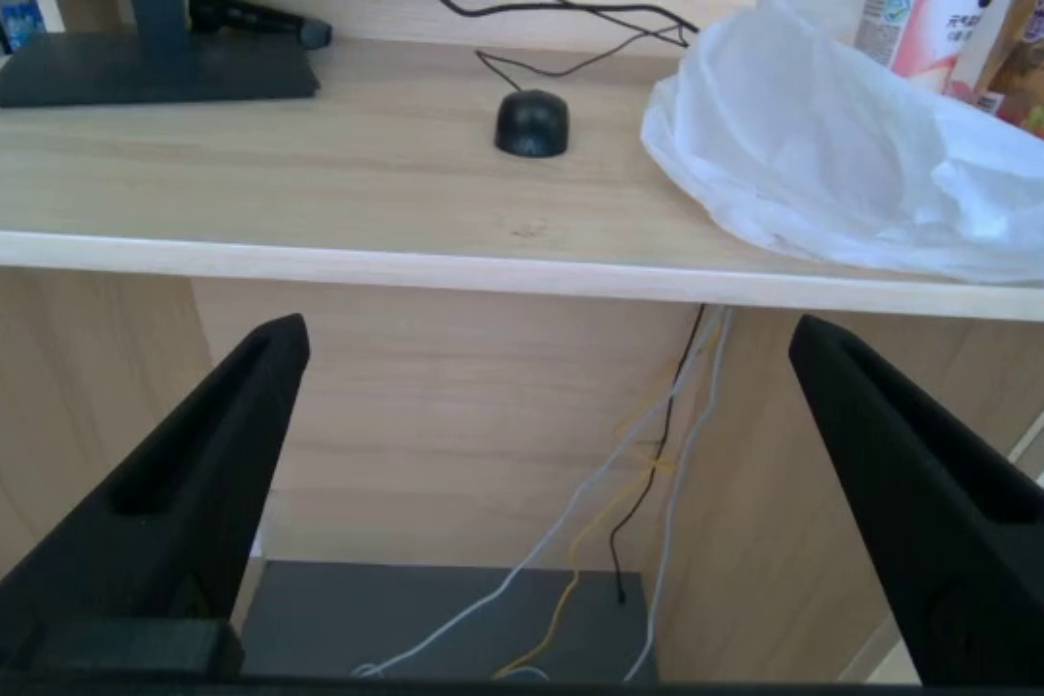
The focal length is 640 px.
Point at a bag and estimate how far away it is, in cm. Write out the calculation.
Pixel: (857, 134)
Edges: (855, 265), (941, 96)
Size in pixels = sqrt((941 - 855)^2 + (265 - 96)^2) = 190 px
Real size: about 8.5 cm
Depth = focal length * real size / size in pixels = 640 * 8.5 / 190 = 28.6 cm
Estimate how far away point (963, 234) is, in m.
0.261
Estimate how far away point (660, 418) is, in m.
0.947
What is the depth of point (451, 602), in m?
1.137
